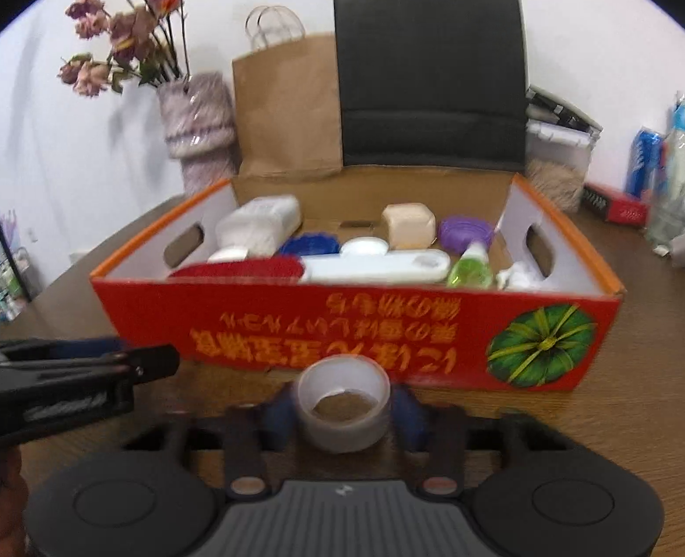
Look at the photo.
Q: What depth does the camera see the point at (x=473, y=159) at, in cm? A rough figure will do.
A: 39 centimeters, roughly.
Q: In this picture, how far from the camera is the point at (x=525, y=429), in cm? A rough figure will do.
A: Estimated at 7 centimeters.
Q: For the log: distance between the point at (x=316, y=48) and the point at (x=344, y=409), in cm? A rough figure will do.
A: ~49 centimeters
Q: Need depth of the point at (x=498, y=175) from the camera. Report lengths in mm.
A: 303 millimeters, roughly.
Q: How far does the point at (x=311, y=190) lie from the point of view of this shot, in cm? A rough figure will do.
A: I'd say 36 centimeters.
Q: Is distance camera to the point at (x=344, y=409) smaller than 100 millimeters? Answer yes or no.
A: No.
